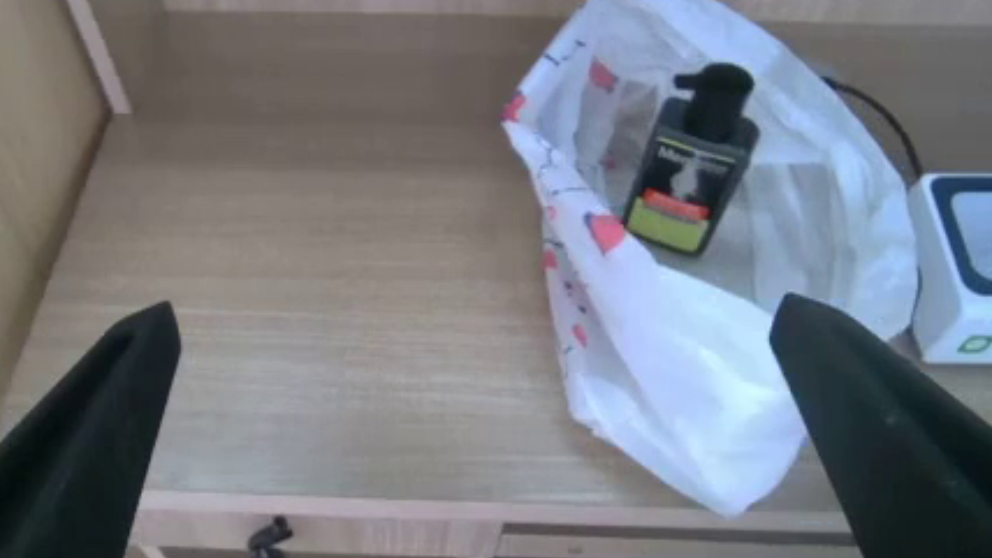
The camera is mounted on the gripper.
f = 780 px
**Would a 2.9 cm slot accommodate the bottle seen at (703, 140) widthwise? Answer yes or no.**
no

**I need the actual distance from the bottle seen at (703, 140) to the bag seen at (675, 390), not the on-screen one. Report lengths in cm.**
16.2

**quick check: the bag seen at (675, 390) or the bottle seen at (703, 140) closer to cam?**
bag

